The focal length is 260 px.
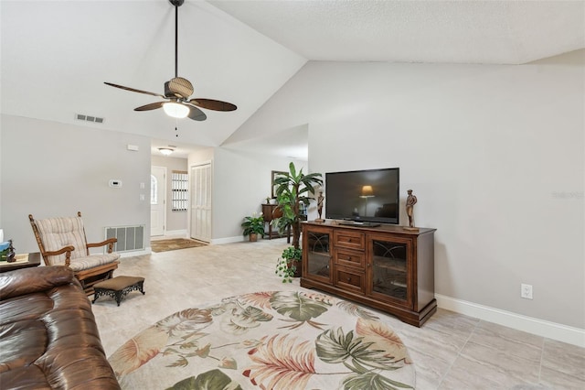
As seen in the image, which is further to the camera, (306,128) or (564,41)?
(306,128)

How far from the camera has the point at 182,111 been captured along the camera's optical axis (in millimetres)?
2963

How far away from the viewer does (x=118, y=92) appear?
4.20 m

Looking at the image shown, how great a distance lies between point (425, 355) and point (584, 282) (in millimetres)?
1486

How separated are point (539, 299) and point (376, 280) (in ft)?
4.61

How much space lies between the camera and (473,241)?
8.74 ft

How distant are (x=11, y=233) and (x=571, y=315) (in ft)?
23.3

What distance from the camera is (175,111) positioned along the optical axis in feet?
9.66

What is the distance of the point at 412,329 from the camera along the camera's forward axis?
95.2 inches

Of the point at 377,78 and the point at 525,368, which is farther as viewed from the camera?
the point at 377,78

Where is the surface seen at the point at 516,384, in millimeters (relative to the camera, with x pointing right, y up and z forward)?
(1495, -1258, 1717)

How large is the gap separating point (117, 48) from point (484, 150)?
4603mm

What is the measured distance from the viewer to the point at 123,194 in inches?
206

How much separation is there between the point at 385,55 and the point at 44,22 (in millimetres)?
3901

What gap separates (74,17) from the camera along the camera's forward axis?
2930 millimetres

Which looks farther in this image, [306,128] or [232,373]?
[306,128]

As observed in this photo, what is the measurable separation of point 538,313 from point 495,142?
162 cm

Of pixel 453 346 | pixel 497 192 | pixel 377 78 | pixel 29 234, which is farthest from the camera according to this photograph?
pixel 29 234

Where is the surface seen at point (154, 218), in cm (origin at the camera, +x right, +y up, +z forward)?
(-421, -71, 784)

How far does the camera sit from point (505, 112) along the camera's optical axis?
2.48 meters

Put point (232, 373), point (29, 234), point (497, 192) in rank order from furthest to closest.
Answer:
1. point (29, 234)
2. point (497, 192)
3. point (232, 373)

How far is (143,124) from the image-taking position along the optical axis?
512 centimetres

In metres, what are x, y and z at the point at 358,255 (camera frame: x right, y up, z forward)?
(0.75, -0.69, 2.90)
